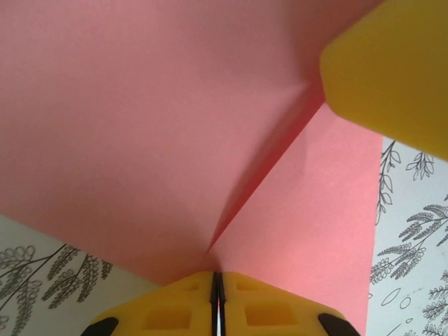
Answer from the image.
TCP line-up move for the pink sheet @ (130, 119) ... left by 2.3 centimeters; up by 5.3 centimeters
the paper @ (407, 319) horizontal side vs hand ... right
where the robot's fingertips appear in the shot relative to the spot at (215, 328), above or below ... above
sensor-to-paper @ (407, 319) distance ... 13.5 centimeters
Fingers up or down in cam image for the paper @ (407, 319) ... down
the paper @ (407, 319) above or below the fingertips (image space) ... below
